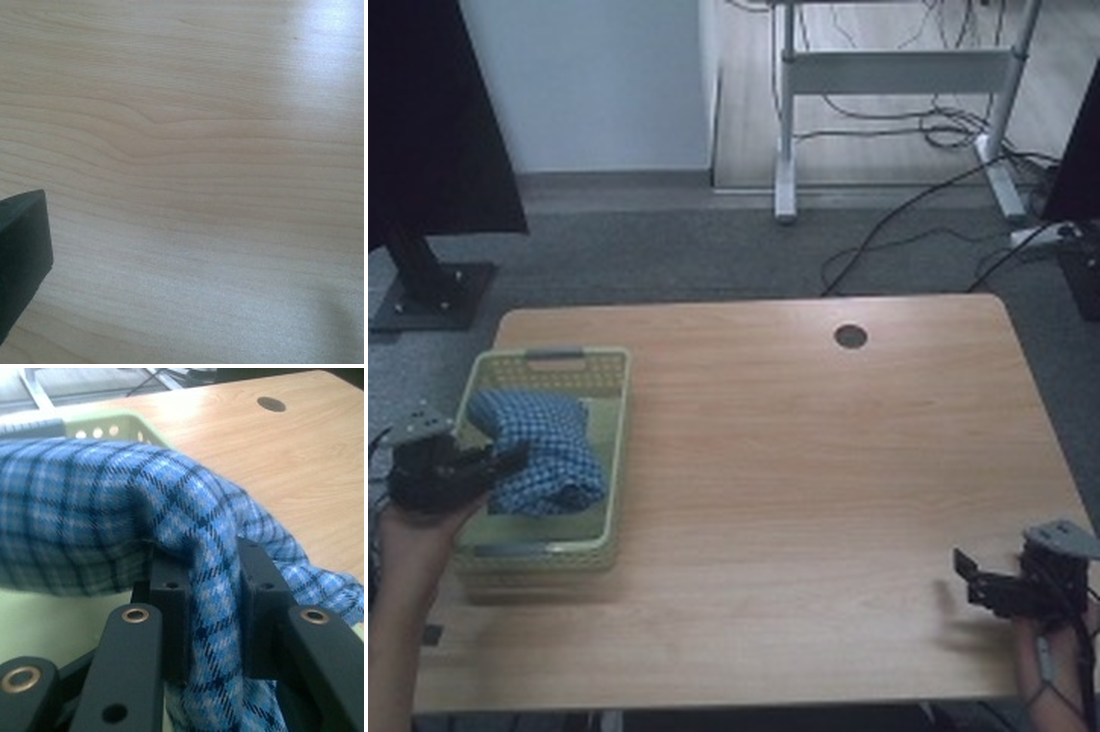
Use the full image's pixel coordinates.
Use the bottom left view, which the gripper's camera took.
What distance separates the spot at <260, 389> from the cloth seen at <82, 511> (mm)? Straight line: 577 mm.
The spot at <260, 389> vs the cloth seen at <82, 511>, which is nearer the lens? I'd say the cloth seen at <82, 511>.
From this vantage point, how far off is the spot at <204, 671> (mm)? Depth: 81 mm.
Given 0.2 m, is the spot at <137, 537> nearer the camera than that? yes
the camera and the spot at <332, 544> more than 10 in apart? yes
